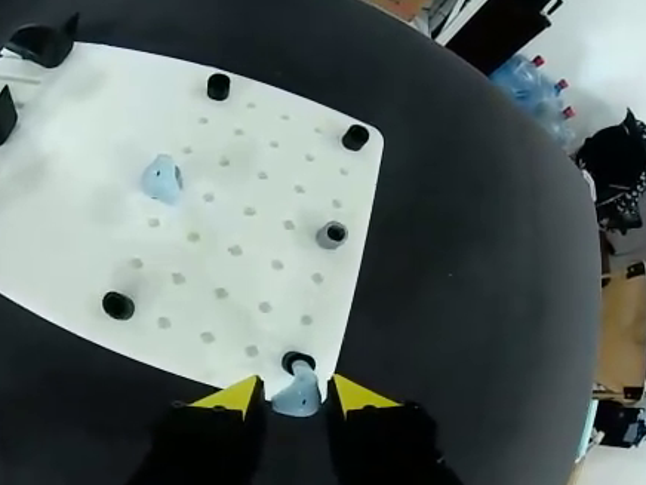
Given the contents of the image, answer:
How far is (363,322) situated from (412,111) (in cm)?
15.2

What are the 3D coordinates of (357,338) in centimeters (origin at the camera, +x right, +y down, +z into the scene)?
(1.8, 4.7, 15.0)

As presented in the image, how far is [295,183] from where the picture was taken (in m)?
0.154

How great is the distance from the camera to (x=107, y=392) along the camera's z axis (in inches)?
4.02

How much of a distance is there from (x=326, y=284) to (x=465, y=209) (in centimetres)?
11.8

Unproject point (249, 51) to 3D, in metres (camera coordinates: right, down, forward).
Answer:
(-0.046, -0.128, 0.176)

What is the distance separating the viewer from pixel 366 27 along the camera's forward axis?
22.4 centimetres

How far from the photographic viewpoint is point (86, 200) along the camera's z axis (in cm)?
11.5

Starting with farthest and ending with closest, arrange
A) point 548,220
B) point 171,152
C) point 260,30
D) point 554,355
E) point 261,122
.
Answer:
point 548,220 → point 554,355 → point 260,30 → point 261,122 → point 171,152

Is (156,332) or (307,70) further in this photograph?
(307,70)

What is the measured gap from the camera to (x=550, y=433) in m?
0.189

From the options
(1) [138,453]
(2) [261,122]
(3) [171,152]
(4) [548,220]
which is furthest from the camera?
(4) [548,220]

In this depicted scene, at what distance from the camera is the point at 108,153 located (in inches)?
4.87

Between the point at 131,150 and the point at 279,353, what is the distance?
12.1 centimetres

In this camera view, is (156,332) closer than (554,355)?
Yes

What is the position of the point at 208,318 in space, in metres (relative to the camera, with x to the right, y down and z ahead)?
(-0.048, 0.032, 0.124)

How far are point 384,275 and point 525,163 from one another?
8.16 inches

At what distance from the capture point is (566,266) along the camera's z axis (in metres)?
0.242

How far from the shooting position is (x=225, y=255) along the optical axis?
0.437ft

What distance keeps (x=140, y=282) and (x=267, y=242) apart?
0.060 m

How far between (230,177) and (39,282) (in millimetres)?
106

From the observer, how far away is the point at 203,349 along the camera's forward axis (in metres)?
0.120

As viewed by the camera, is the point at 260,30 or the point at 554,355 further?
the point at 554,355
